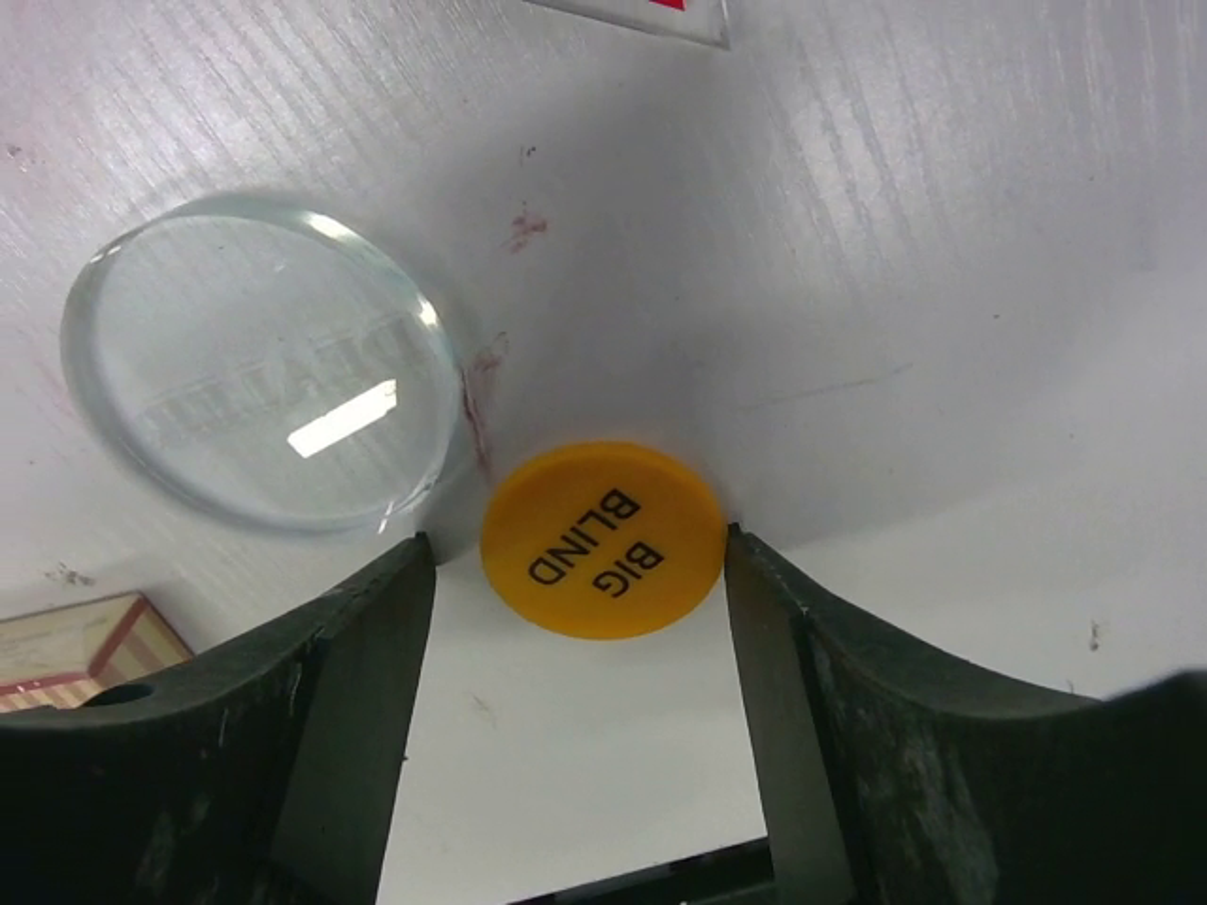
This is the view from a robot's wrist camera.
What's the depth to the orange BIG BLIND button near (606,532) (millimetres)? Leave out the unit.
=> 149
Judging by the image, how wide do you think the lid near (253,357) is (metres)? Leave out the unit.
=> 0.069
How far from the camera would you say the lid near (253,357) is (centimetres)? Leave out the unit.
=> 13.1
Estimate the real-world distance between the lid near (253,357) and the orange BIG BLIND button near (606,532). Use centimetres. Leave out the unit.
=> 7.3
